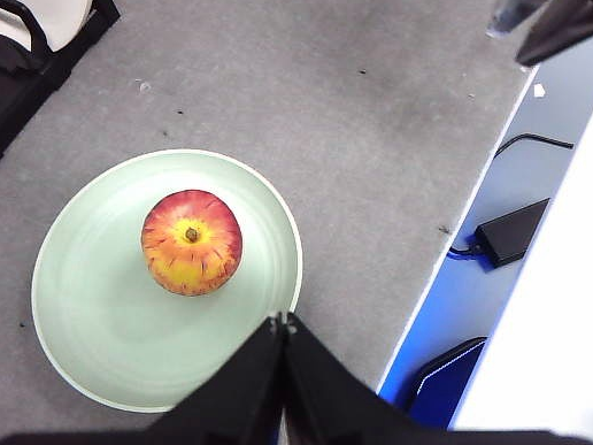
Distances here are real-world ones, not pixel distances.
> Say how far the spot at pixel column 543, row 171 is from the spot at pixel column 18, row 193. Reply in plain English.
The distance separating the spot at pixel column 543, row 171 and the spot at pixel column 18, row 193 is roughly 46.7 in.
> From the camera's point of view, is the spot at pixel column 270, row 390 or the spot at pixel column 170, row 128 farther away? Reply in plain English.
Depth comparison of the spot at pixel column 170, row 128 and the spot at pixel column 270, row 390: the farther is the spot at pixel column 170, row 128.
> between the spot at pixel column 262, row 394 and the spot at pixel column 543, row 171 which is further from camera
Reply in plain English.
Between the spot at pixel column 262, row 394 and the spot at pixel column 543, row 171, the one lying at greater depth is the spot at pixel column 543, row 171.
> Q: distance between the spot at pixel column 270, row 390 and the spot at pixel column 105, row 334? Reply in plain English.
Between the spot at pixel column 270, row 390 and the spot at pixel column 105, row 334, the distance is 12.4 in.
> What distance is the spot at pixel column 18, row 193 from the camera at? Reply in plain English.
Seen from the camera, the spot at pixel column 18, row 193 lies at a depth of 17.4 in.
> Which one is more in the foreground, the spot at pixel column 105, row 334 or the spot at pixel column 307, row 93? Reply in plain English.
For the spot at pixel column 105, row 334 versus the spot at pixel column 307, row 93, closer to the camera is the spot at pixel column 105, row 334.
